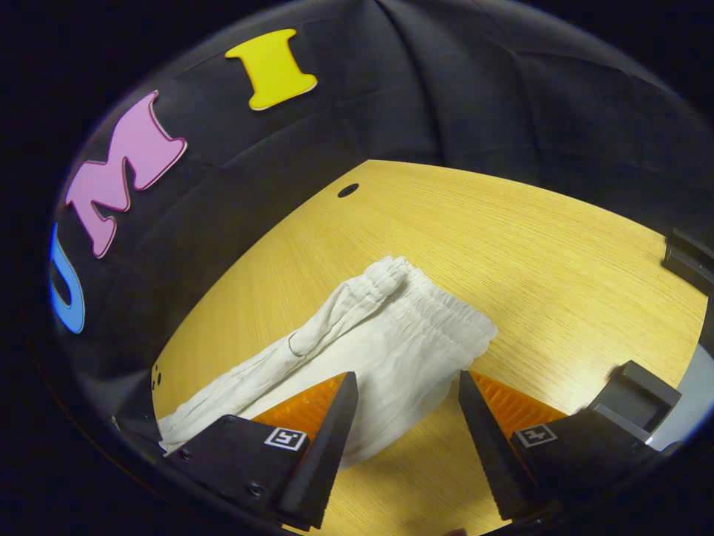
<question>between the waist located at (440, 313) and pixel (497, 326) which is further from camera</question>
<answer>The waist located at (440, 313) is deeper.</answer>
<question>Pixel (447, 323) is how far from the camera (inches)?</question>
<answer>It's 7.1 inches away.</answer>
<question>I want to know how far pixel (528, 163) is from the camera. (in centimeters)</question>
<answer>44.6 centimeters from the camera.</answer>
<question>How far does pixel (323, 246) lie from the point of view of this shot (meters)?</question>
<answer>Roughly 0.394 meters.</answer>
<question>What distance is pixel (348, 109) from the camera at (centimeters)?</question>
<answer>49.2 centimeters.</answer>
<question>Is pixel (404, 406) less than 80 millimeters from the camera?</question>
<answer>no</answer>
